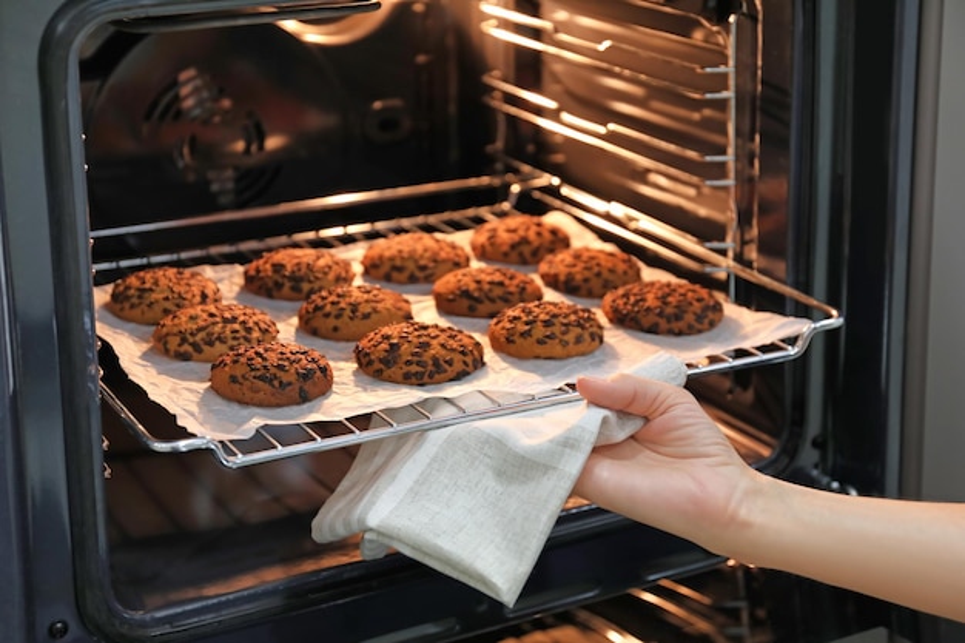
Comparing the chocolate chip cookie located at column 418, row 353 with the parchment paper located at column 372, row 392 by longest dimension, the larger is the parchment paper.
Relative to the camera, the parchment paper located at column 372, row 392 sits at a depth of 5ft.
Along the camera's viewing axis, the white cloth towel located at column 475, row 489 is 4ft out.
